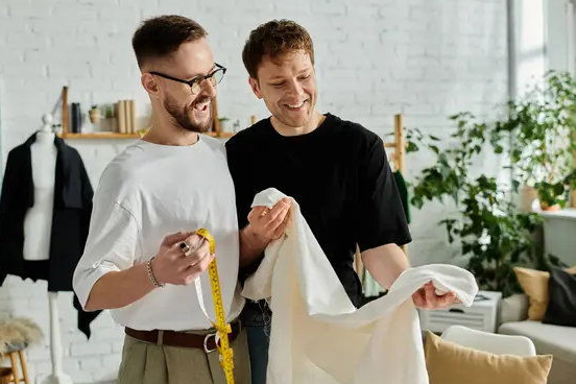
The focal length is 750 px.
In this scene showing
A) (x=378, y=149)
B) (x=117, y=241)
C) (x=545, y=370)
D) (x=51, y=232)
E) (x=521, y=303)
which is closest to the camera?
(x=117, y=241)

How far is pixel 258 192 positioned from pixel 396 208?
360mm

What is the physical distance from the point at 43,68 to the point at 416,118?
2.79m

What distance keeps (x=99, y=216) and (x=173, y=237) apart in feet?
0.75

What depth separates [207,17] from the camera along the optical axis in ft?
17.3

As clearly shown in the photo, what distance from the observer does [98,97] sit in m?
5.04

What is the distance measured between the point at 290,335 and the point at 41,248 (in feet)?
9.67

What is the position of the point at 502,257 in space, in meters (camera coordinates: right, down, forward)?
(1.60, 0.49, 5.59)

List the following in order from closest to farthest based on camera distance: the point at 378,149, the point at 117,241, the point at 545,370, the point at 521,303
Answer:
1. the point at 117,241
2. the point at 378,149
3. the point at 545,370
4. the point at 521,303

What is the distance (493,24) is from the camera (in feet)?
20.0

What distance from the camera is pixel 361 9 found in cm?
567

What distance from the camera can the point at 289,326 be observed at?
176 centimetres

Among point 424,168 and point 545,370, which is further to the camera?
point 424,168

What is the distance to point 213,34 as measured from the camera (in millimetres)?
5296

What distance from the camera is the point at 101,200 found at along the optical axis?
1665 mm

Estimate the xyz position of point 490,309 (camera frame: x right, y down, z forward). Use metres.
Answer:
(1.35, 0.78, 5.01)

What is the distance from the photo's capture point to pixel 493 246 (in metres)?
5.56

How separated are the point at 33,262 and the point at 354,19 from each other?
2.92m

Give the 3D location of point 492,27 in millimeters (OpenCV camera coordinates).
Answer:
(1655, -1334, 6092)

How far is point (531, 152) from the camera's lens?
19.5ft

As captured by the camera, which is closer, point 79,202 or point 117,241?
point 117,241

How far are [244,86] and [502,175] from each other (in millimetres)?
2345

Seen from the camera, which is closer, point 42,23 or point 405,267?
point 405,267
